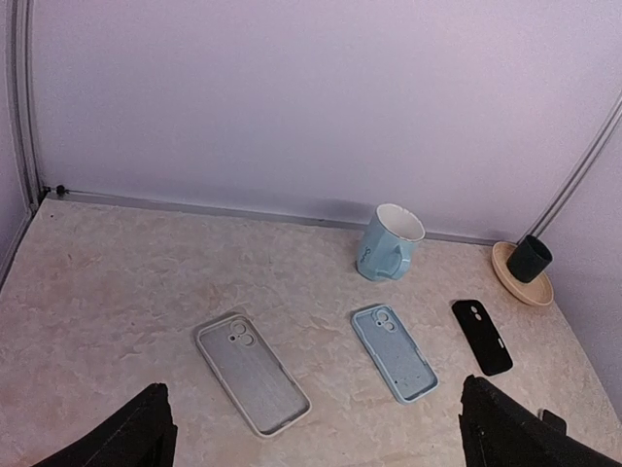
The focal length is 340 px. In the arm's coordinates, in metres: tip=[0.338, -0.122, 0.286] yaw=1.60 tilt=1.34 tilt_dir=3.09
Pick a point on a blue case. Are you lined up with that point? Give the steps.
Blue case: at (406, 372)
Where the gripper would land, going straight down: below the picture
Gap right in the picture ≈ 0.229 m
Gap up in the picture ≈ 0.175 m
Picture right, in the arm's axes = (cos(yaw), sin(yaw)) = (cos(1.60), sin(1.60)) = (-0.029, 1.000)
Picture up, in the arm's axes = (-sin(yaw), cos(yaw)) = (-1.000, -0.029)
Move = gap right × picture right + gap up × picture up = 0.229 × (-0.029, 1.000) + 0.175 × (-1.000, -0.029) = (-0.182, 0.224) m
New position = tip + move = (0.338, -0.122) + (-0.182, 0.224) = (0.156, 0.102) m
Distance to move = √((-0.182)² + 0.224²) = 0.289 m
Lined up (within 0.02 m)? 0.289 ≥ 0.02, so no
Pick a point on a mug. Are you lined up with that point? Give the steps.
Mug: at (390, 258)
Where the gripper would land, going straight down: below the picture
Gap right in the picture ≈ 0.190 m
Gap up in the picture ≈ 0.323 m
Picture right, in the arm's axes = (cos(yaw), sin(yaw)) = (cos(1.60), sin(1.60)) = (-0.029, 1.000)
Picture up, in the arm's axes = (-sin(yaw), cos(yaw)) = (-1.000, -0.029)
Move = gap right × picture right + gap up × picture up = 0.190 × (-0.029, 1.000) + 0.323 × (-1.000, -0.029) = (-0.329, 0.181) m
New position = tip + move = (0.338, -0.122) + (-0.329, 0.181) = (0.009, 0.059) m
Distance to move = √((-0.329)² + 0.181²) = 0.376 m
Lined up (within 0.02 m)? 0.376 ≥ 0.02, so no
